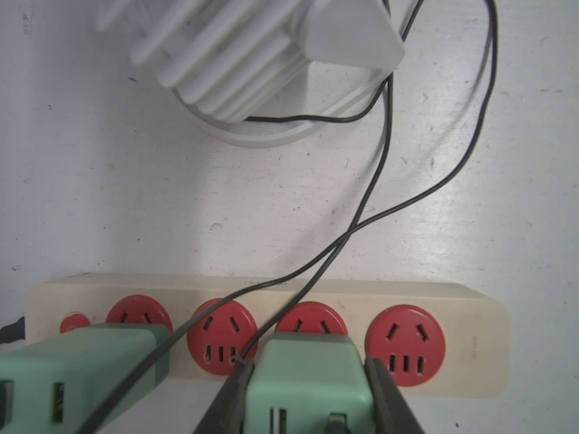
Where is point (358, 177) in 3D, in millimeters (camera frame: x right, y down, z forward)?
(38, -20, 137)

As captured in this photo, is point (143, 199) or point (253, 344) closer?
point (253, 344)

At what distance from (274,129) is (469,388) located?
5.97 inches

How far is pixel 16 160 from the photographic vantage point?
14.4cm

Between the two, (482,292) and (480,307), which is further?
(482,292)

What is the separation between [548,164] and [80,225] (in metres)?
0.27

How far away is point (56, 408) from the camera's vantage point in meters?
0.07

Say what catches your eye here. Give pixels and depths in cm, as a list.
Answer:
- green plug adapter (306, 375): 7.4 cm

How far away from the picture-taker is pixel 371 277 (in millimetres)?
137

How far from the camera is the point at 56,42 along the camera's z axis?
14.2 cm

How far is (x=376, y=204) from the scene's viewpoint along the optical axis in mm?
137

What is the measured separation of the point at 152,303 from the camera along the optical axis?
0.371 ft

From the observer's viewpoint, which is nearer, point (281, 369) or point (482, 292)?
point (281, 369)

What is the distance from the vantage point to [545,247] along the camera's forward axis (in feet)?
0.44

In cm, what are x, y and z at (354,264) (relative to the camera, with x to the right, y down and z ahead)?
(3.6, 2.5, 13.8)

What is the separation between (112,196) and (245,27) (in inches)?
5.02

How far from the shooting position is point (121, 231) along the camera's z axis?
142 mm

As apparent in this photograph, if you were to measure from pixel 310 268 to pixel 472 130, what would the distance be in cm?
11.1
